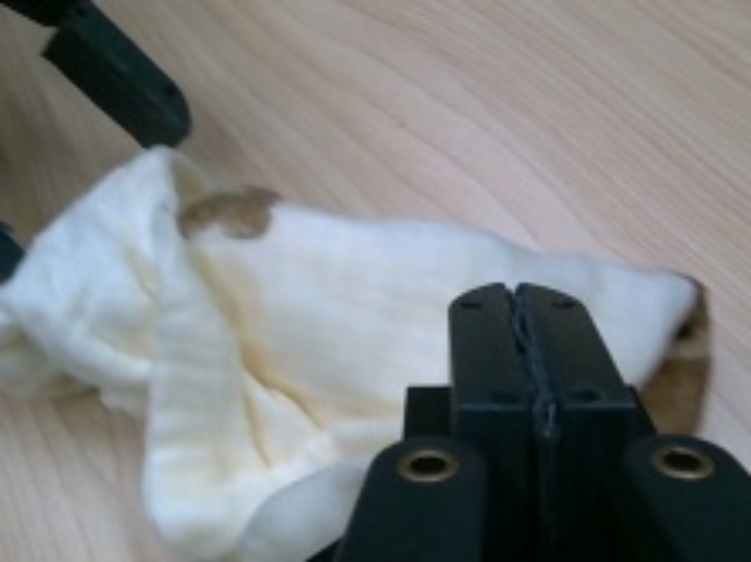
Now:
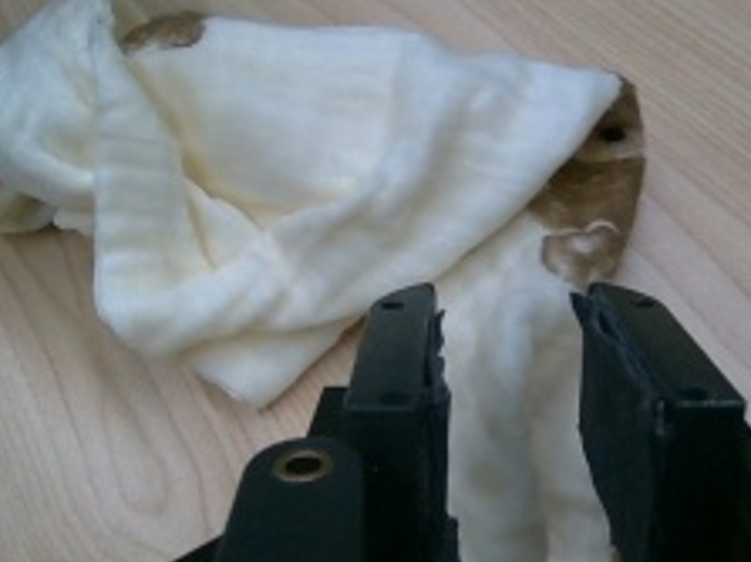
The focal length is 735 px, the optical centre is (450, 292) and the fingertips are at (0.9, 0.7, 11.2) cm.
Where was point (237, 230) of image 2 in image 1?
[293, 426]
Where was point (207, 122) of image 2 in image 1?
[269, 317]
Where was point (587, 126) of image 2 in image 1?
[661, 340]
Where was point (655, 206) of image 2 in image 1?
[721, 408]
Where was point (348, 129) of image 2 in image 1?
[415, 337]
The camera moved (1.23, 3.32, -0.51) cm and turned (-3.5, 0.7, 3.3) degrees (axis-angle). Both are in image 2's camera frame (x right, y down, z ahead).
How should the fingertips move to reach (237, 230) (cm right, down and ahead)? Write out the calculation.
Same point in image 1: (293, 426)
Lens distortion: small
Without the rotation = (293, 426) rotated by (3.5, -0.7, -3.3) degrees = (292, 389)
Disparity in y = 389 - 230 = 159 px
Pixels from centre = 389 - 292 = 97 px
Depth = (focal length * move down - pixels from centre * move ahead) / disparity = (735 * 3.32 - 97 * (-0.51)) / 159 = (2440.2 - (-49.47)) / 159 = 2489.67 / 159 = 15.7 cm
Right of the camera = (x - centre x) * depth / focal length = (237 - 450) * 15.7 / 735 = -4.5 cm
Down from the camera = (y - centre y) * depth / focal length = (230 - 292) * 15.7 / 735 = -1.3 cm
Offset = (right, down, depth) - fingertips = (-4.5, -1.3, 15.7) - (0.9, 0.7, 11.2) = (-5.4, -2.0, 4.5) cm
Would closing now pinch that exact spot? no
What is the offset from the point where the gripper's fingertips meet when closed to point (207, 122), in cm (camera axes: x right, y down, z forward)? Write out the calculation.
Same point in image 1: (269, 317)
Lens distortion: small
Without the rotation = (269, 317) rotated by (3.5, -0.7, -3.3) degrees = (260, 283)
Disparity in y = 283 - 122 = 161 px
Pixels from centre = 283 - 292 = -9 px
Depth = (focal length * move down - pixels from centre * move ahead) / disparity = (735 * 3.32 - (-9) * (-0.51)) / 161 = (2440.2 - 4.59) / 161 = 2435.61 / 161 = 15.1 cm
Right of the camera = (x - centre x) * depth / focal length = (207 - 450) * 15.1 / 735 = -5.0 cm
Down from the camera = (y - centre y) * depth / focal length = (122 - 292) * 15.1 / 735 = -3.5 cm
Offset = (right, down, depth) - fingertips = (-5.0, -3.5, 15.1) - (0.9, 0.7, 11.2) = (-5.9, -4.2, 3.9) cm
Would closing now pinch that exact spot? no
